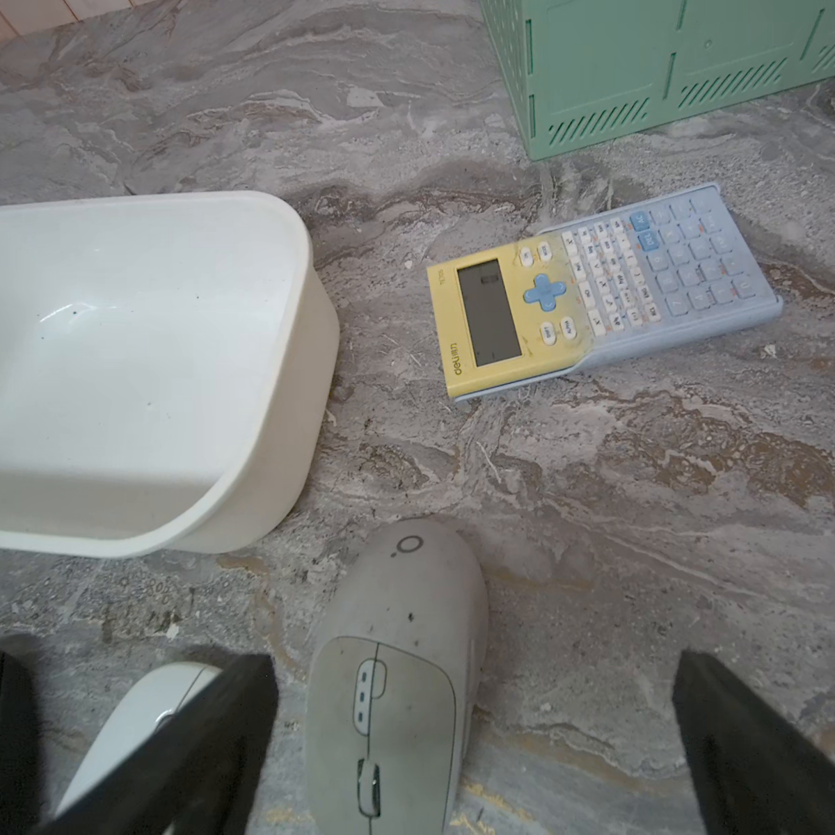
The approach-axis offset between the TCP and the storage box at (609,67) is 25.2 centimeters.
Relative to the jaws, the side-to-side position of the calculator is 7.4 centimeters right.
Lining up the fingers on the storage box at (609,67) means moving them 7.1 centimeters right and 13.2 centimeters up.
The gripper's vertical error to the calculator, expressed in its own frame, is 3.6 centimeters up.
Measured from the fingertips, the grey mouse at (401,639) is 8.4 centimeters away.
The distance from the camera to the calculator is 23.8 centimeters.
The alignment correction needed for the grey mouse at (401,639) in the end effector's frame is 2.9 centimeters left and 5.7 centimeters down.
